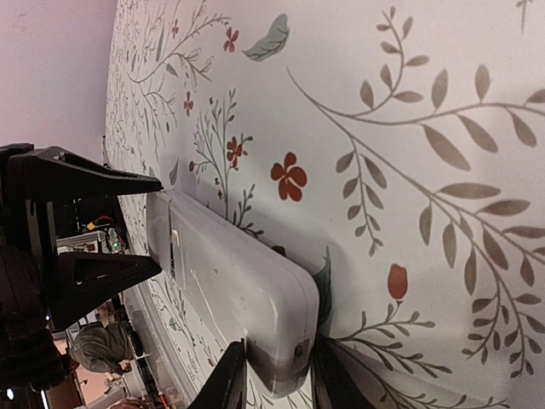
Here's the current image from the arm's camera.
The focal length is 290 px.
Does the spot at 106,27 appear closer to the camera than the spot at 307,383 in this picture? no
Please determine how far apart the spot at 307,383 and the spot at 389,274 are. The segment joining the spot at 307,383 and the spot at 389,274 has a length of 6.7 centimeters.
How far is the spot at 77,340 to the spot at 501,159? The Euclidean distance from the spot at 77,340 to the spot at 501,159 measures 316.8 centimeters.
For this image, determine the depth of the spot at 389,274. The camera depth at the spot at 389,274 is 6.9 centimeters.
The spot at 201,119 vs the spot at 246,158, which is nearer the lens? Between the spot at 246,158 and the spot at 201,119, the nearer to the camera turns out to be the spot at 246,158.
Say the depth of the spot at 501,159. The spot at 501,159 sits 4.4 centimeters from the camera.
